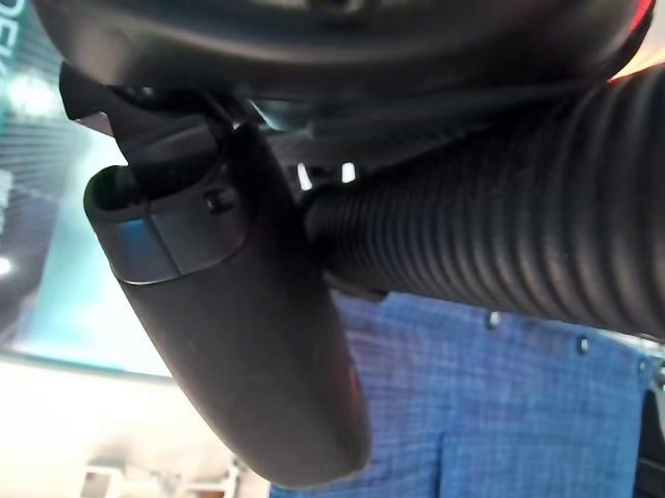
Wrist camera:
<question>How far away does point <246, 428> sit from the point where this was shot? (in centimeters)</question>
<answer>7.6 centimeters</answer>
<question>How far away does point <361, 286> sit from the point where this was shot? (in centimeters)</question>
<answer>7.8 centimeters</answer>
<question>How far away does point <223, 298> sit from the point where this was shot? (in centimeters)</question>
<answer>6.2 centimeters</answer>
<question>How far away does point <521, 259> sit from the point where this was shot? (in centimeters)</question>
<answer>4.5 centimeters</answer>
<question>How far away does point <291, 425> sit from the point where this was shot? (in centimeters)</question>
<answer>7.7 centimeters</answer>
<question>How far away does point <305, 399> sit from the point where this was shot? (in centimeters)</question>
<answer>7.5 centimeters</answer>
